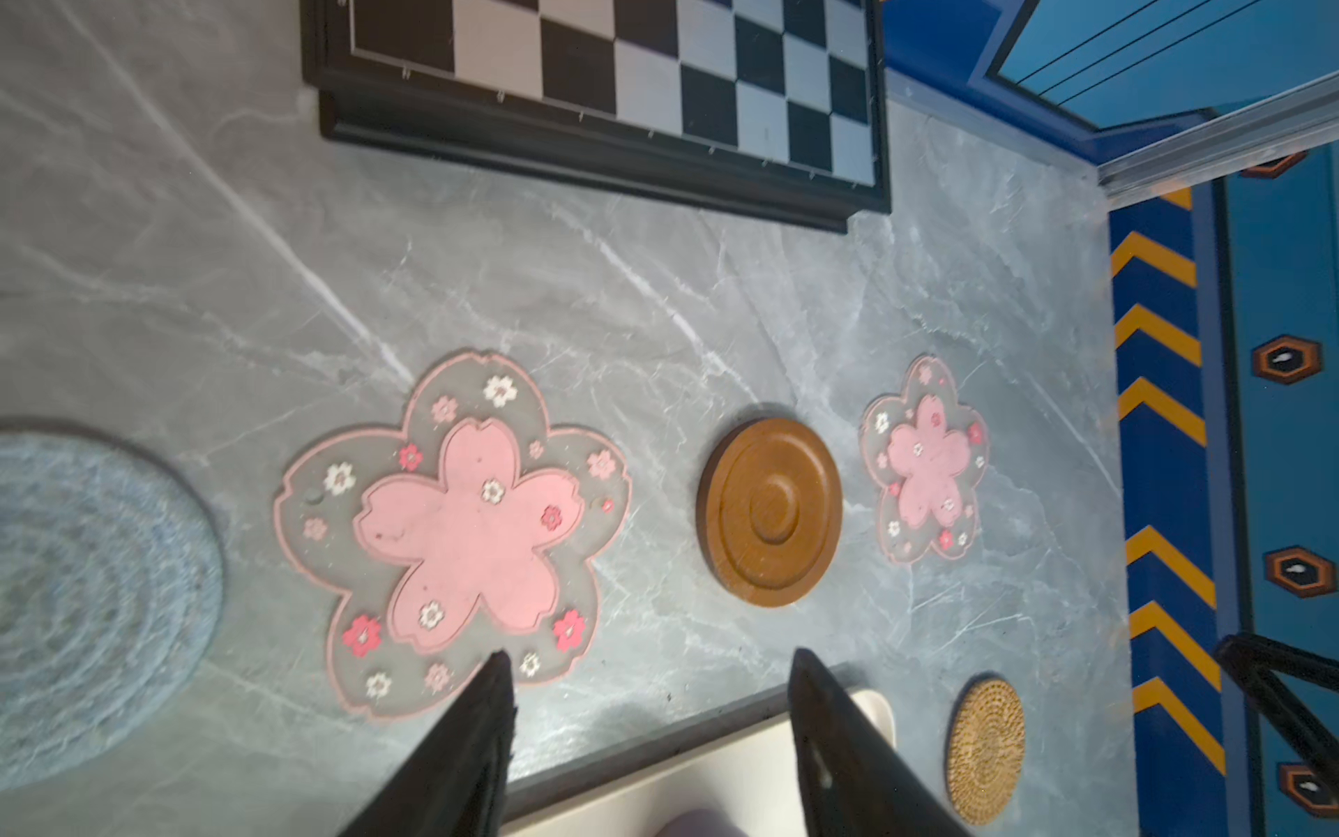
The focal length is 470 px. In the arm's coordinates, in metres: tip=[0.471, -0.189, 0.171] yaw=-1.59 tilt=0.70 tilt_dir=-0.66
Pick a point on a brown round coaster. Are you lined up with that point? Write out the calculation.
Brown round coaster: at (769, 492)
Where the gripper would land, going straight down: (507, 546)
Offset right in the picture ≈ 0.159 m
Offset up in the picture ≈ 0.018 m
Picture right, in the arm's axes = (cos(yaw), sin(yaw)) = (cos(-1.59), sin(-1.59)) = (-0.019, -1.000)
Picture up, in the arm's axes = (-sin(yaw), cos(yaw)) = (1.000, -0.019)
Move = offset right · picture right + offset up · picture up = 0.159 · (-0.019, -1.000) + 0.018 · (1.000, -0.019) = (0.015, -0.159) m
Target = tip + move = (0.471, -0.189) + (0.015, -0.159) = (0.486, -0.348) m
Distance to move = √(0.015² + (-0.159)²) = 0.160 m
Lined up (within 0.02 m)? 0.160 ≥ 0.02, so no
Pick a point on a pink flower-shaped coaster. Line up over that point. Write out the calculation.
Pink flower-shaped coaster: at (448, 518)
Where the gripper would land, going straight down: (507, 546)
Offset right in the picture ≈ -0.027 m
Offset up in the picture ≈ 0.014 m
Picture right, in the arm's axes = (cos(yaw), sin(yaw)) = (cos(-1.59), sin(-1.59)) = (-0.019, -1.000)
Picture up, in the arm's axes = (-sin(yaw), cos(yaw)) = (1.000, -0.019)
Move = offset right · picture right + offset up · picture up = -0.027 · (-0.019, -1.000) + 0.014 · (1.000, -0.019) = (0.015, 0.027) m
Target = tip + move = (0.471, -0.189) + (0.015, 0.027) = (0.486, -0.162) m
Distance to move = √(0.015² + 0.027²) = 0.031 m
Already lined up (within 0.02 m)? 0.031 ≥ 0.02, so no
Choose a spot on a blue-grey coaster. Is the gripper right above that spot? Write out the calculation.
Blue-grey coaster: at (109, 545)
Where the gripper would land, going straight down: (507, 546)
Offset right in the picture ≈ -0.137 m
Offset up in the picture ≈ 0.012 m
Picture right, in the arm's axes = (cos(yaw), sin(yaw)) = (cos(-1.59), sin(-1.59)) = (-0.019, -1.000)
Picture up, in the arm's axes = (-sin(yaw), cos(yaw)) = (1.000, -0.019)
Move = offset right · picture right + offset up · picture up = -0.137 · (-0.019, -1.000) + 0.012 · (1.000, -0.019) = (0.015, 0.137) m
Target = tip + move = (0.471, -0.189) + (0.015, 0.137) = (0.486, -0.052) m
Distance to move = √(0.015² + 0.137²) = 0.138 m
Lined up (within 0.02 m)? 0.138 ≥ 0.02, so no
